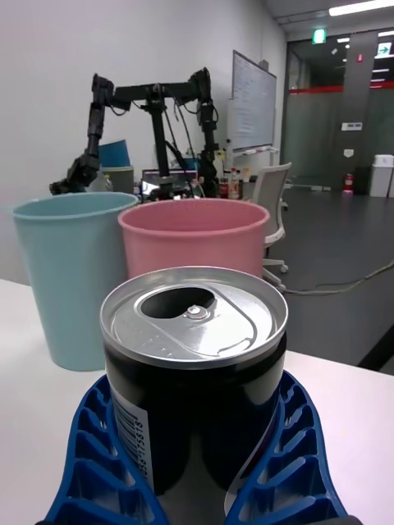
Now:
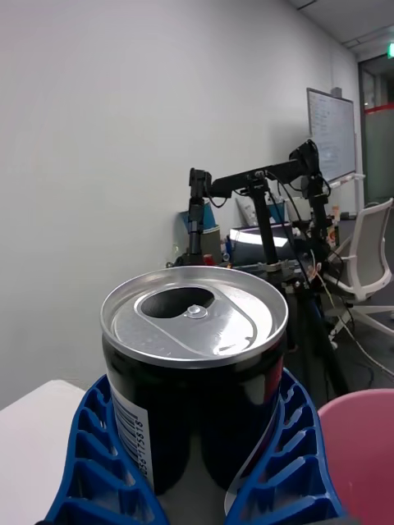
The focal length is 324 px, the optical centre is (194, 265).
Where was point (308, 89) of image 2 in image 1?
[234, 52]
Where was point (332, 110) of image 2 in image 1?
[256, 79]
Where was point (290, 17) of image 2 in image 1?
out of view
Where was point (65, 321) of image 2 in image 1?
out of view
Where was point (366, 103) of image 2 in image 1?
[290, 84]
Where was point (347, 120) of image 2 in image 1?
[269, 94]
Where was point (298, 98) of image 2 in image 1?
[226, 60]
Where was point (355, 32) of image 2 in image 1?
[286, 9]
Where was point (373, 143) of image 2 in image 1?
[292, 124]
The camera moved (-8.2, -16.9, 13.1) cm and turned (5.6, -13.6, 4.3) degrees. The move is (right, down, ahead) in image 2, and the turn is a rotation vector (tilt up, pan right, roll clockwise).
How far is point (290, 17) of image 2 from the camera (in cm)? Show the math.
Same point in image 1: out of view, so can't triangulate
Estimated depth ~ 336.2 cm
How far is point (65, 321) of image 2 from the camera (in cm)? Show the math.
Same point in image 1: out of view, so can't triangulate
Estimated depth ~ 143.5 cm
